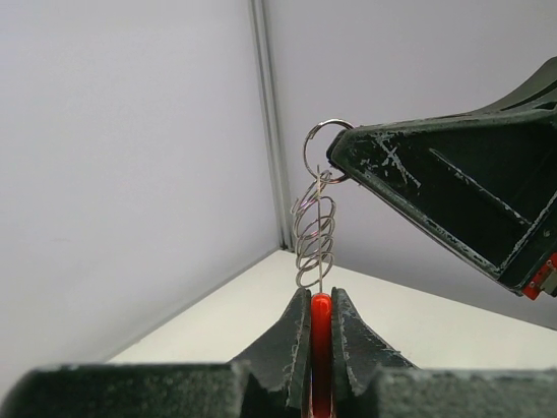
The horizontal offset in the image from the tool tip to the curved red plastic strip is 0.1 centimetres to the left.
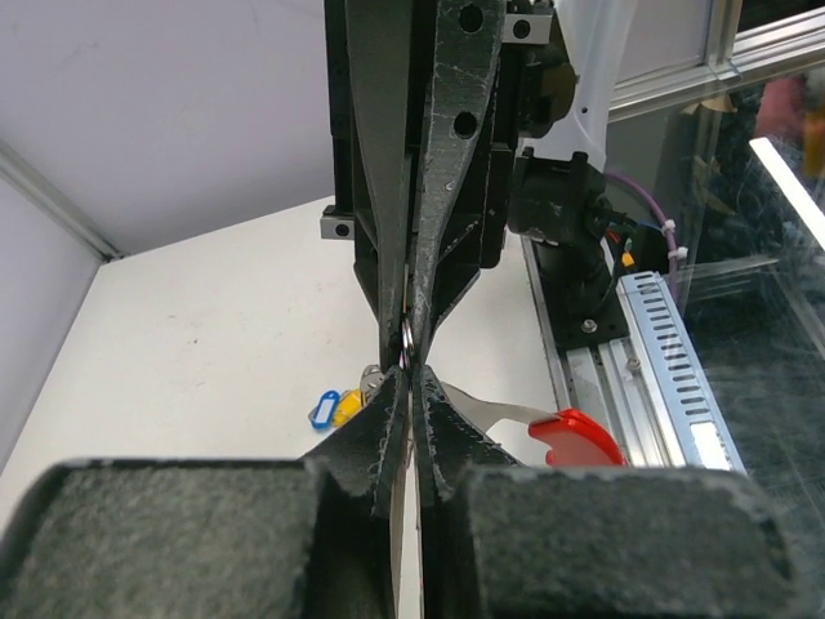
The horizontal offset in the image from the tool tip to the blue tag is 9.5 centimetres to the left.
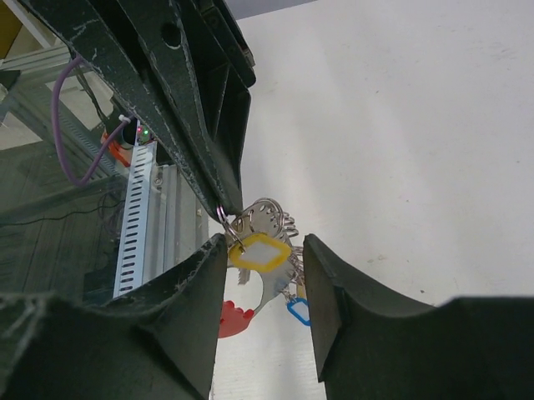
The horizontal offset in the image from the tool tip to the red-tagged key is 2.0 centimetres to the left.
